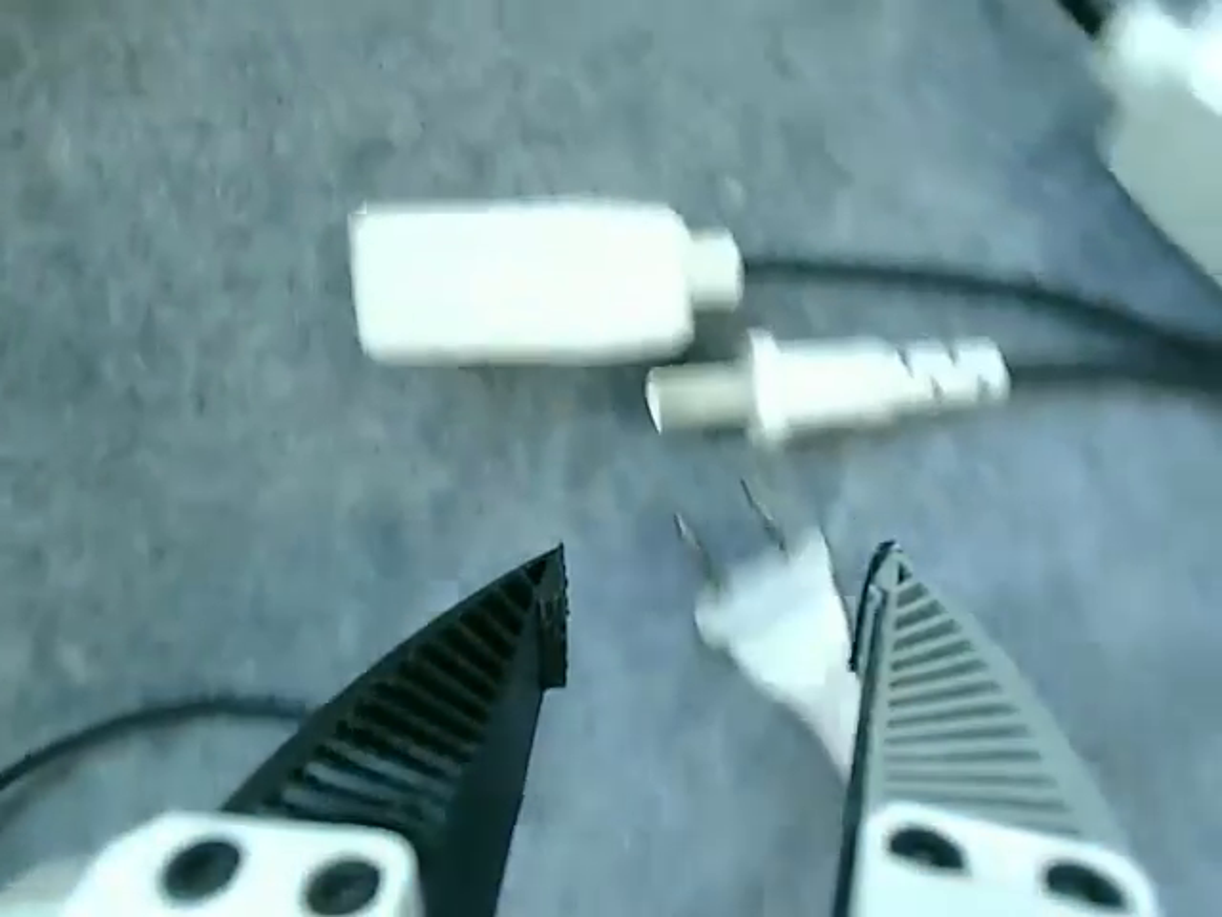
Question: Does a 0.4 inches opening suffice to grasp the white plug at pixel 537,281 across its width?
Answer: No.

